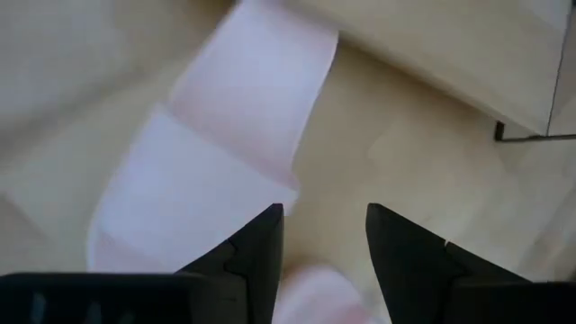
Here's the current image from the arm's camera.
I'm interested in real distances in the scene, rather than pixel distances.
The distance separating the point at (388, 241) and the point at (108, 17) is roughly 21 cm.
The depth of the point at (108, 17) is 19 cm.
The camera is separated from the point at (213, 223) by 17 cm.
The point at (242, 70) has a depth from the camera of 22 cm.
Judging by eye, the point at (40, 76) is 17 cm from the camera.
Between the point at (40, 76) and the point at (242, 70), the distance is 12 cm.
